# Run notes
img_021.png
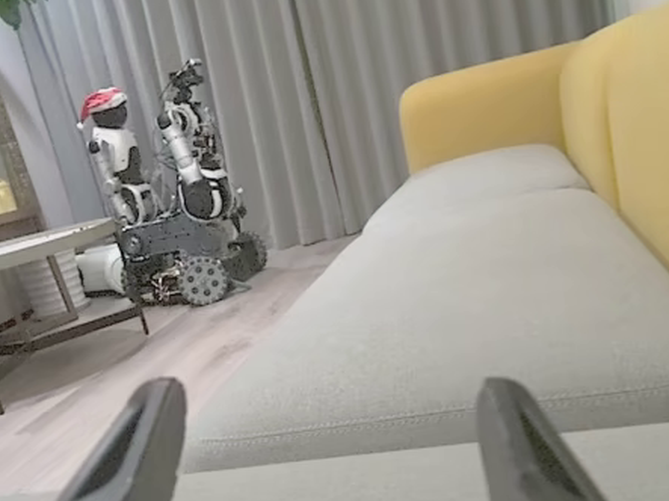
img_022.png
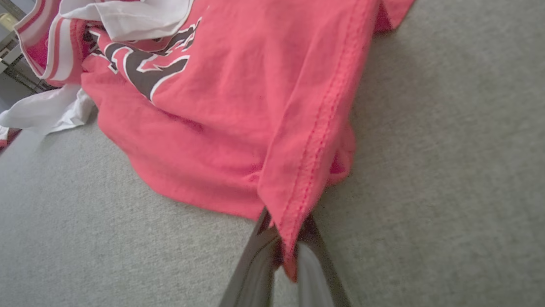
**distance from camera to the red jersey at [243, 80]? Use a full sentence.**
The distance from the camera to the red jersey at [243, 80] is 0.4 feet.

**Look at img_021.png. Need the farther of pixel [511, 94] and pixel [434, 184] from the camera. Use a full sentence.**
Comparing pixel [434, 184] and pixel [511, 94], the more distant object is pixel [511, 94].

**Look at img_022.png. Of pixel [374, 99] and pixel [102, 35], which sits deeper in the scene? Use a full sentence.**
Of pixel [374, 99] and pixel [102, 35], the more distant from the viewpoint is pixel [102, 35].

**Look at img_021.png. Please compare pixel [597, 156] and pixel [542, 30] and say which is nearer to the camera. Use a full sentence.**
Out of pixel [597, 156] and pixel [542, 30], closest to the camera is pixel [597, 156].

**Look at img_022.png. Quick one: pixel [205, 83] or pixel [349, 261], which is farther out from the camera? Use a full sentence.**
Seen from the camera, of pixel [349, 261] and pixel [205, 83] the further one is pixel [205, 83].

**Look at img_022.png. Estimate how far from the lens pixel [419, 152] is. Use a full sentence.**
The image puts pixel [419, 152] at a depth of 0.3 feet.

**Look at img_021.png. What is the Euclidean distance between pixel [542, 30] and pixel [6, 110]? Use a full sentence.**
Pixel [542, 30] and pixel [6, 110] sit about 8.3 feet from each other.

